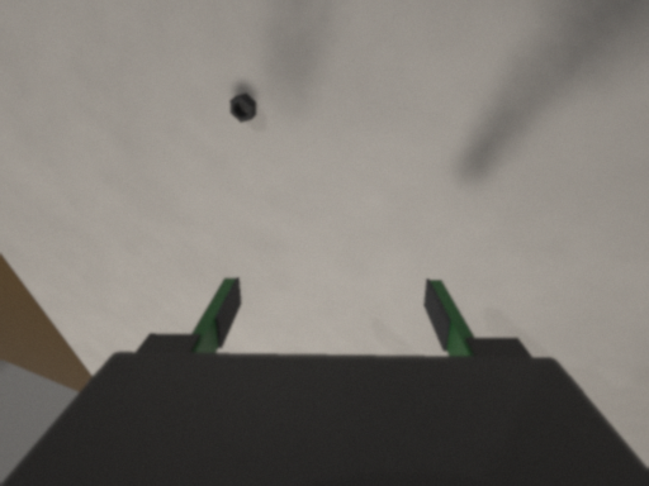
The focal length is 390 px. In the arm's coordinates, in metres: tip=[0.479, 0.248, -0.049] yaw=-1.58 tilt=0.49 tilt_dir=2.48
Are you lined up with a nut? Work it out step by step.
Nut: pixel (237, 109)
Going straight down, the gripper lands at: (364, 215)
Error right in the picture ≈ -0.056 m
Error up in the picture ≈ 0.043 m
Picture right, in the arm's axes = (cos(yaw), sin(yaw)) = (cos(-1.58), sin(-1.58)) = (-0.009, -1.000)
Picture up, in the arm's axes = (-sin(yaw), cos(yaw)) = (1.000, -0.009)
Move = error right · picture right + error up · picture up = -0.056 · (-0.009, -1.000) + 0.043 · (1.000, -0.009) = (0.044, 0.056) m
Target = tip + move = (0.479, 0.248) + (0.044, 0.056) = (0.523, 0.304) m
Length of the move = √(0.044² + 0.056²) = 0.071 m
Lined up (within 0.02 m)? 0.071 ≥ 0.02, so no
